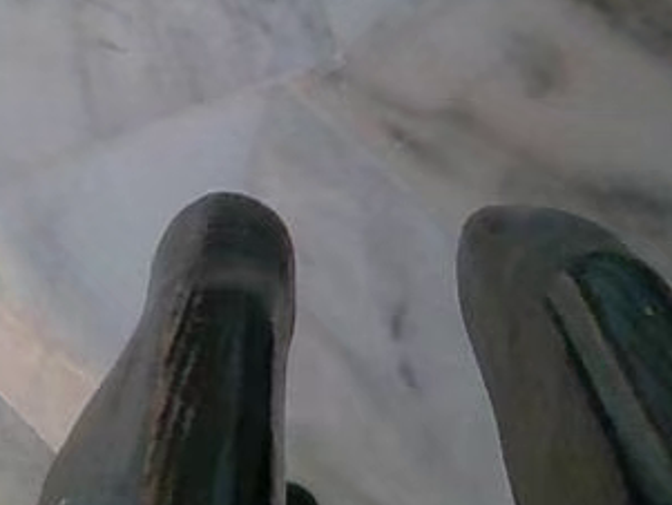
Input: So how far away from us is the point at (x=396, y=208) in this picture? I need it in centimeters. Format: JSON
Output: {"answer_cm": 66.9}
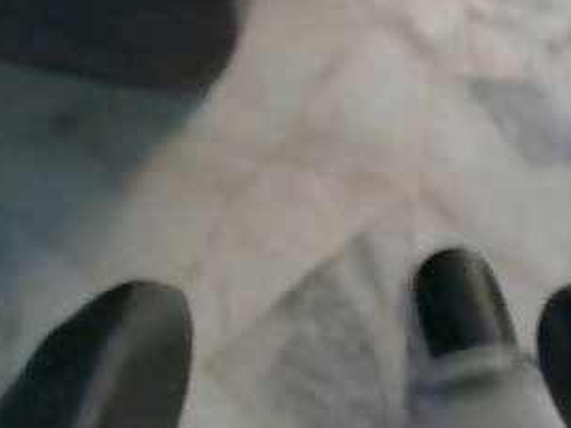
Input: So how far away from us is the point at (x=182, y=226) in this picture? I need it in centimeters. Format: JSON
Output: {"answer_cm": 65.7}
